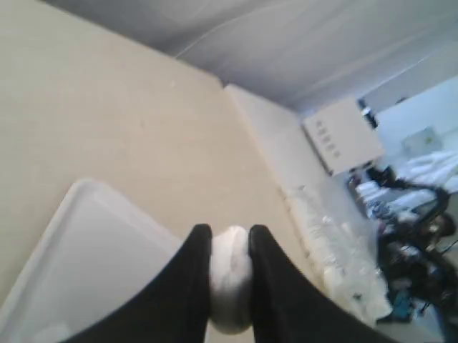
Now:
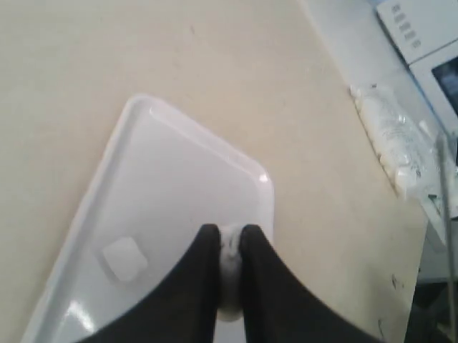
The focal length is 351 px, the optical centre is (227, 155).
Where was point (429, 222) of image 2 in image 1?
hidden
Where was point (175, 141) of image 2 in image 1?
[115, 227]
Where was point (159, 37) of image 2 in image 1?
[111, 127]
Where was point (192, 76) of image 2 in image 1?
[138, 164]
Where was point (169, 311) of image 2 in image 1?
on the gripper
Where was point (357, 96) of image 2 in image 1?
[287, 196]
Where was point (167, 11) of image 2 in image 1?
[121, 106]
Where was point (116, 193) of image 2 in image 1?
[47, 277]
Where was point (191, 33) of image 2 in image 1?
[141, 127]
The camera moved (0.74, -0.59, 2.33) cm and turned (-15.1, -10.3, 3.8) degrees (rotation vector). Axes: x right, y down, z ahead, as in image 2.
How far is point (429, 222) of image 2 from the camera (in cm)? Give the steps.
Same point in image 1: hidden, so can't triangulate
Estimated depth: about 79.8 cm
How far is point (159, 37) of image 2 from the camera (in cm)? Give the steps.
Same point in image 1: (111, 127)
Lens distortion: small
With the camera's turn undone = (111, 127) rotated by (15.1, 10.3, -3.8) degrees = (169, 39)
Disparity in x = 169 - 159 = 10 px
Pixels from centre = 169 - 227 = -58 px
Depth = (focal length * move right - pixels from centre * move ahead) / disparity = (351 * 0.74 - (-58) * 2.33) / 10 = (259.74 - (-135.14)) / 10 = 394.88 / 10 = 39.5 cm
